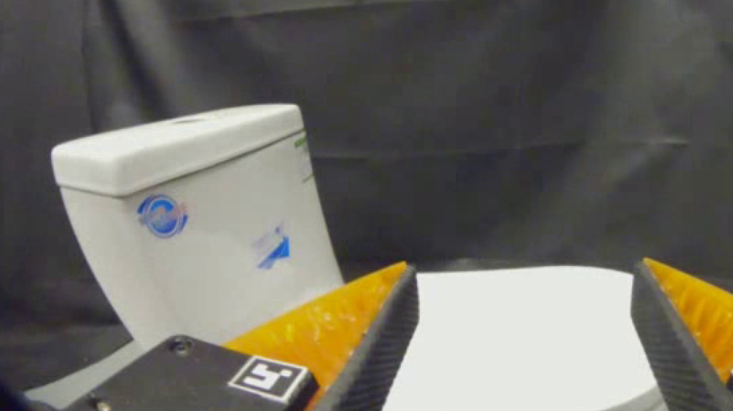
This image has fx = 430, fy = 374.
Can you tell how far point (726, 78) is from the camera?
65.2 cm or so.
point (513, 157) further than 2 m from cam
No
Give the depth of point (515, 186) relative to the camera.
98.3 cm or so.
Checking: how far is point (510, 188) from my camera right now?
Somewhere near 98.9 cm.
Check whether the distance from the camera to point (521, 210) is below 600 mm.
No
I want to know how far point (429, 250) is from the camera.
I'd estimate 111.3 cm.
